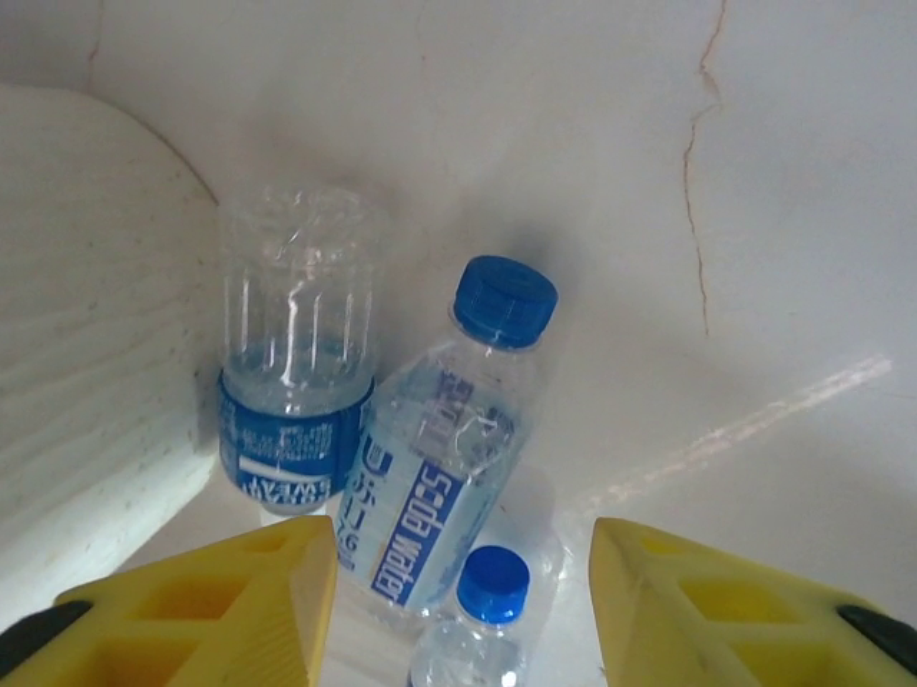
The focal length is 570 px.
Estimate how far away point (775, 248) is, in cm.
17.8
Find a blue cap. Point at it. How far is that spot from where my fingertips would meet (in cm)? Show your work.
Where the fingertips would meet: at (463, 544), depth ≈ 9.4 cm
Blue cap: at (505, 299), depth ≈ 17.5 cm
Ahead = object depth - fingertip depth = 17.5 - 9.4 = 8.1 cm
Right of the fingertips ≈ 1.4 cm
Down from the fingertips ≈ -4.7 cm
Total distance = √(ahead² + right² + down²) = √(8.1² + 1.4² + (-4.7)²) = 9.5 cm
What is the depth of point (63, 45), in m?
0.254
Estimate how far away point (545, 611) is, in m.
0.277
